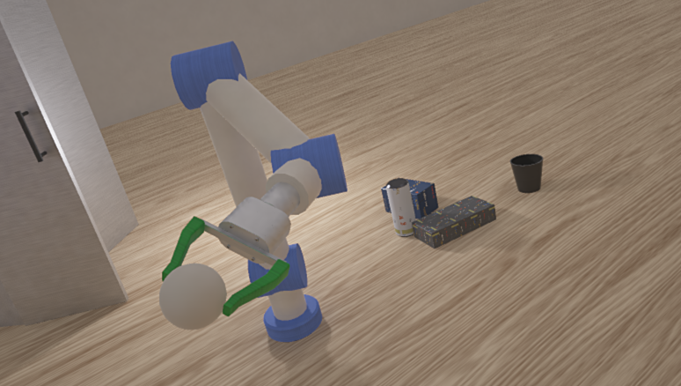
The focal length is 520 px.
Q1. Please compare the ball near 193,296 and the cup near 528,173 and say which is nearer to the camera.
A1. the ball

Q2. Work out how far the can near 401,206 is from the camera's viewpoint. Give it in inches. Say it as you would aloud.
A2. forty-seven inches

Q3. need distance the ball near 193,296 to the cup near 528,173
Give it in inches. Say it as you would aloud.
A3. thirty-nine inches

